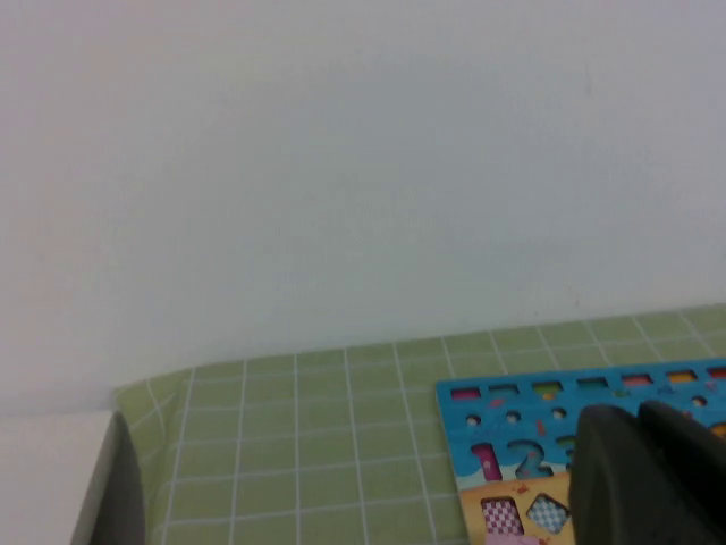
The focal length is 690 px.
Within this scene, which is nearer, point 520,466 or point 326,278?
point 520,466

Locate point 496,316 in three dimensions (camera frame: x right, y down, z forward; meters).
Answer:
(0.138, 0.038, 0.728)

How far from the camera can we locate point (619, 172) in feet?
2.172

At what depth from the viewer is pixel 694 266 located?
28.44 inches

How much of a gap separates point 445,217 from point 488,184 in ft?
0.167

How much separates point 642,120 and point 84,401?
61.5 centimetres

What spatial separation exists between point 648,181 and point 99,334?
556 millimetres

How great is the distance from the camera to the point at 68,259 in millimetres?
646

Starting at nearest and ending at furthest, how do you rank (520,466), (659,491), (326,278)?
1. (659,491)
2. (520,466)
3. (326,278)

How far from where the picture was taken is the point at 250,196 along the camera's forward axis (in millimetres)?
635

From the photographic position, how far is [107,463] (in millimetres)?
655

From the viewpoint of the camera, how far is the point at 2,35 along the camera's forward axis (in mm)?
551

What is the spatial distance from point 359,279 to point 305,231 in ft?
0.248

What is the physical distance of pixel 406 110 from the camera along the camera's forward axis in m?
0.613

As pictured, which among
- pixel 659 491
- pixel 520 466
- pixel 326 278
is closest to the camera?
pixel 659 491

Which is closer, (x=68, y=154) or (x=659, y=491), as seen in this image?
(x=659, y=491)

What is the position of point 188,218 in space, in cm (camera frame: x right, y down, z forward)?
(-16.3, -5.7, 63.9)

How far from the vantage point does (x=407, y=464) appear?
0.567 m

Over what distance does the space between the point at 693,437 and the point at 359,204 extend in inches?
22.10

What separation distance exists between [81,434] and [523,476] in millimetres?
416

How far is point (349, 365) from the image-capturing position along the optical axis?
688 millimetres

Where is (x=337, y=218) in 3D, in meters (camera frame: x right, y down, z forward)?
(-0.027, -0.058, 0.654)

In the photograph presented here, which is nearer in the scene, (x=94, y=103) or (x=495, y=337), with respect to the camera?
(x=94, y=103)
